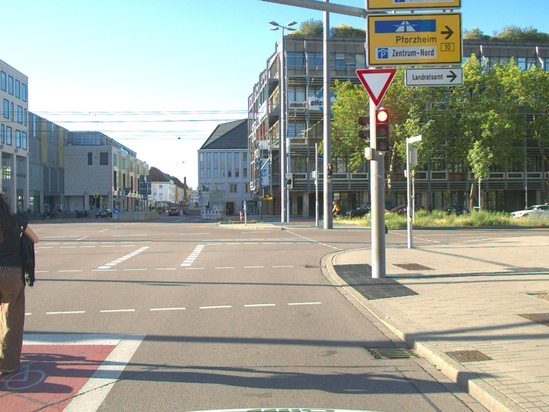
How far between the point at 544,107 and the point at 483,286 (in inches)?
2503

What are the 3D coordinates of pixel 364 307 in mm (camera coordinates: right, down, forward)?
(1342, 1440, 8282)

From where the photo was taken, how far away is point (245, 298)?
902 cm

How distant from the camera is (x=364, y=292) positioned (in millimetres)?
9662

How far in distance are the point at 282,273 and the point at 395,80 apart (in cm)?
459

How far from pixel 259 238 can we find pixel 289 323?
16.2 metres

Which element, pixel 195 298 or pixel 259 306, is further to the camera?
pixel 195 298

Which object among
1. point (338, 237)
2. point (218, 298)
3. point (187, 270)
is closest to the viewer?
point (218, 298)

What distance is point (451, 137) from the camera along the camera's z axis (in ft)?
226

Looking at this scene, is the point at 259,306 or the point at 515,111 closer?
the point at 259,306

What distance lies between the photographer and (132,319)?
7.24 metres

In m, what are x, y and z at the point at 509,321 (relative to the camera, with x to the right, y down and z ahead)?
(2.90, 1.36, 6.93)

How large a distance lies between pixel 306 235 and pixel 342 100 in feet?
118

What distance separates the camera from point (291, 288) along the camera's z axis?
1003 centimetres

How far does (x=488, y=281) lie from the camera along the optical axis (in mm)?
10160

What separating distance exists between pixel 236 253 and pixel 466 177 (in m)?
58.9

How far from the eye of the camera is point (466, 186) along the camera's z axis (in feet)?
226

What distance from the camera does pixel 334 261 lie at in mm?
14451

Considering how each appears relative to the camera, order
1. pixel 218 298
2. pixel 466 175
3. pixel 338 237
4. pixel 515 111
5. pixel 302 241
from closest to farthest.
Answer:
1. pixel 218 298
2. pixel 302 241
3. pixel 338 237
4. pixel 515 111
5. pixel 466 175

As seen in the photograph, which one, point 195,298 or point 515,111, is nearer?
point 195,298

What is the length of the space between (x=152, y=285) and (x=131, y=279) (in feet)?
2.80

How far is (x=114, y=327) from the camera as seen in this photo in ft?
22.4

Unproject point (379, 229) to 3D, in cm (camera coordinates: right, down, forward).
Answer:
(540, 114, 2868)
